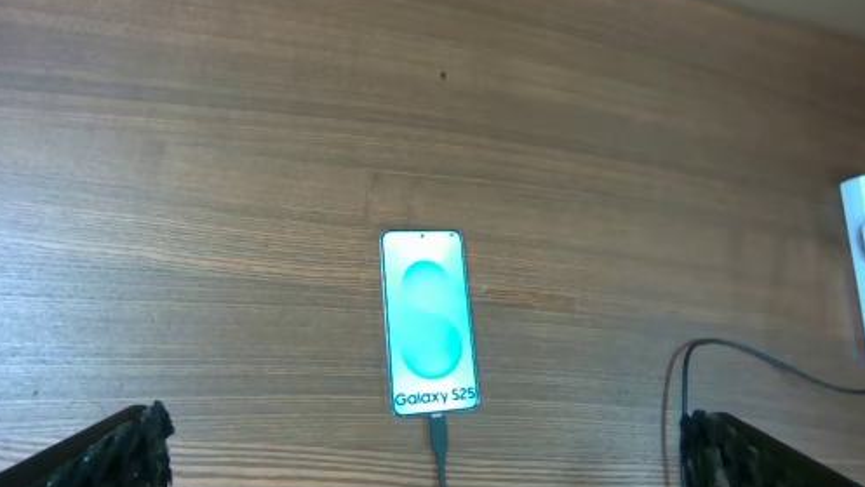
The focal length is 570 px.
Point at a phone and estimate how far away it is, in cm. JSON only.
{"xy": [429, 324], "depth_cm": 45.0}
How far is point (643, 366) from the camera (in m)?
0.497
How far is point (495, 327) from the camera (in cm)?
46.9
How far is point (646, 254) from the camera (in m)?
0.531
